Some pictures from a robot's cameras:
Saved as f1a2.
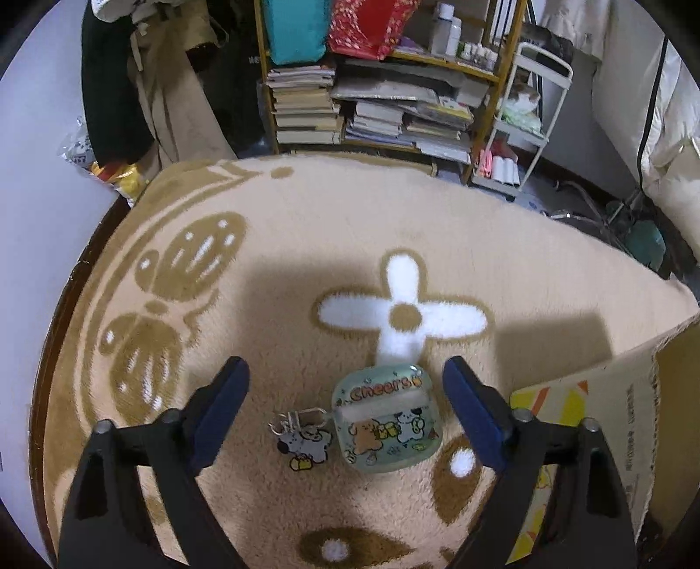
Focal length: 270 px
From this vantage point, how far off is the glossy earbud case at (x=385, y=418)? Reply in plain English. The range from the camera to the glossy earbud case at (x=385, y=418) is 0.116 m.
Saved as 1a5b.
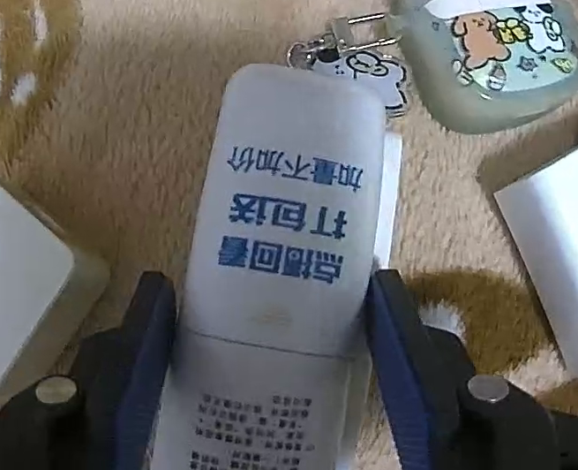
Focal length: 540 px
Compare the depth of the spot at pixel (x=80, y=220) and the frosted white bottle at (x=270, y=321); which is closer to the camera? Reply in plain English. Comparing the spot at pixel (x=80, y=220) and the frosted white bottle at (x=270, y=321), the smaller distance from the camera belongs to the frosted white bottle at (x=270, y=321).
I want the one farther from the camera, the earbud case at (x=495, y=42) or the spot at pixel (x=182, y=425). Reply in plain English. For the earbud case at (x=495, y=42) versus the spot at pixel (x=182, y=425), the deeper object is the earbud case at (x=495, y=42).
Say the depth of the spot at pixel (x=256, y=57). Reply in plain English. Measured from the camera, the spot at pixel (x=256, y=57) is 0.155 m away.
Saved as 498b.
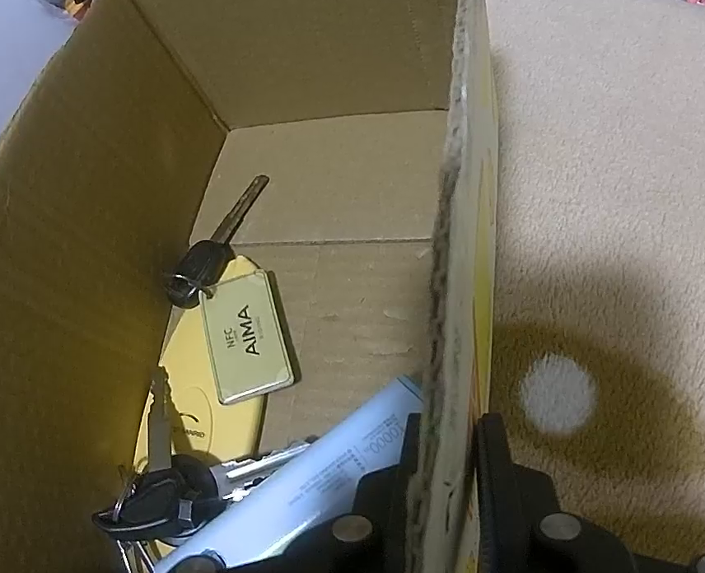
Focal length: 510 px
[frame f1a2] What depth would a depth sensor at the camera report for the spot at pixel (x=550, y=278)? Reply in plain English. From where the picture was taken, the spot at pixel (x=550, y=278) is about 0.187 m away.
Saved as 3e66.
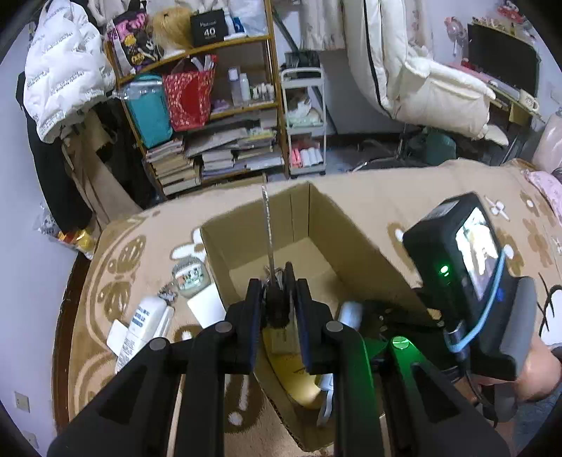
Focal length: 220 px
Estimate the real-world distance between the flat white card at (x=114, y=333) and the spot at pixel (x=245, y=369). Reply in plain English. In the real scene, the flat white card at (x=114, y=333) and the spot at pixel (x=245, y=369) are separated by 0.314 m, point to point.
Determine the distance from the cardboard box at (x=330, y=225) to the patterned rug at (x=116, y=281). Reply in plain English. The distance separating the cardboard box at (x=330, y=225) and the patterned rug at (x=116, y=281) is roughly 0.402 m.
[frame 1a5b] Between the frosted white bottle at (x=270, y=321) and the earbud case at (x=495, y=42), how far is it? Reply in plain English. The earbud case at (x=495, y=42) and the frosted white bottle at (x=270, y=321) sit about 0.095 m from each other.
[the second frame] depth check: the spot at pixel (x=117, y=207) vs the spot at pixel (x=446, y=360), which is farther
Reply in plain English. Between the spot at pixel (x=446, y=360) and the spot at pixel (x=117, y=207), the one that lies farther from the camera is the spot at pixel (x=117, y=207).
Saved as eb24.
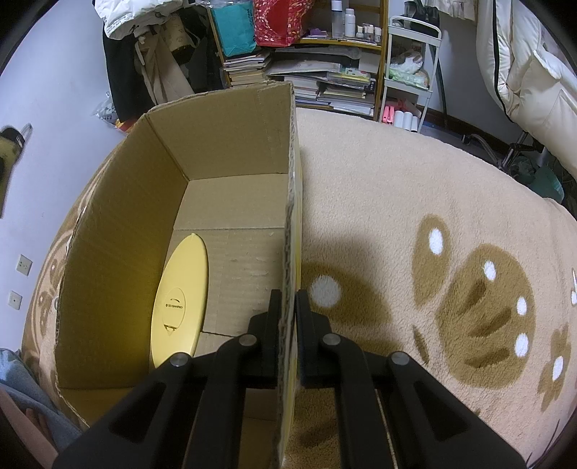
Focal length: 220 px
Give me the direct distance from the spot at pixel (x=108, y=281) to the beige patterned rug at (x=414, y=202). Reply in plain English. The 3D distance between the spot at pixel (x=108, y=281) and the beige patterned rug at (x=414, y=202) comes to 0.297 m.
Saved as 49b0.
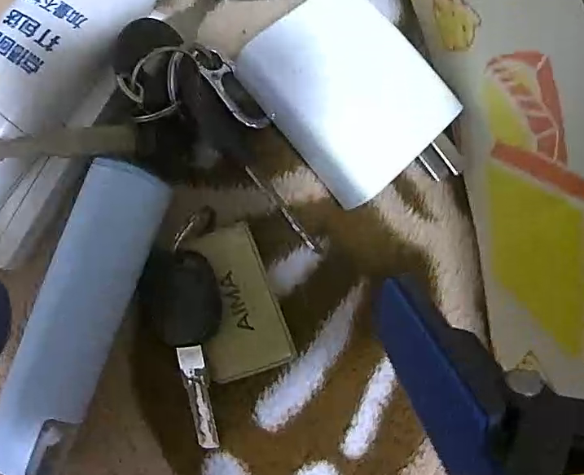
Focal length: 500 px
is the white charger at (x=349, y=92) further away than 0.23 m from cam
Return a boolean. False
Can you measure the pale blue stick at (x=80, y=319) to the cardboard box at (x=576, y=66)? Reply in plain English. As the crow flies, the pale blue stick at (x=80, y=319) to the cardboard box at (x=576, y=66) is 0.151 m.
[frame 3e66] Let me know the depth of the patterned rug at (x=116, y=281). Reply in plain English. The patterned rug at (x=116, y=281) sits 0.330 m from the camera.
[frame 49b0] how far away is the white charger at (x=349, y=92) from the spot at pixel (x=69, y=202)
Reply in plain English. The vector from the spot at pixel (x=69, y=202) to the white charger at (x=349, y=92) has a length of 0.100 m.
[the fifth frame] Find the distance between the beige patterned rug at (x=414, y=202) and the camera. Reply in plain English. Relative to the camera, the beige patterned rug at (x=414, y=202) sits at a depth of 0.211 m.
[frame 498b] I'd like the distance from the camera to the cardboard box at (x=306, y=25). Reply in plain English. The camera is separated from the cardboard box at (x=306, y=25) by 0.186 m.
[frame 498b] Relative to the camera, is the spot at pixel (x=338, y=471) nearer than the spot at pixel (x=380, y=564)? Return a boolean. False
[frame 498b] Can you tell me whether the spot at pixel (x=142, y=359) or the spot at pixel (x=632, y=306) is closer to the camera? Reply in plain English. In the depth comparison of the spot at pixel (x=142, y=359) and the spot at pixel (x=632, y=306), the closer one is the spot at pixel (x=632, y=306).
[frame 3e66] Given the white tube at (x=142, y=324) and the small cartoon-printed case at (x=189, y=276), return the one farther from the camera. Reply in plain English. Between the white tube at (x=142, y=324) and the small cartoon-printed case at (x=189, y=276), the one lying at greater depth is the small cartoon-printed case.
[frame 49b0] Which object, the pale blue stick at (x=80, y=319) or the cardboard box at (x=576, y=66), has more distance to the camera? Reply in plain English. Of the two, the pale blue stick at (x=80, y=319) and the cardboard box at (x=576, y=66), the farther is the pale blue stick.
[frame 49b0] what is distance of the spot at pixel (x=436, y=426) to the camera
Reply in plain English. The z-distance from the camera to the spot at pixel (x=436, y=426) is 0.091 m.
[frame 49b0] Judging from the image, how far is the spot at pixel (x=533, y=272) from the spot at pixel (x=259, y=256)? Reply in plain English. The Euclidean distance from the spot at pixel (x=533, y=272) to the spot at pixel (x=259, y=256) measures 0.089 m.
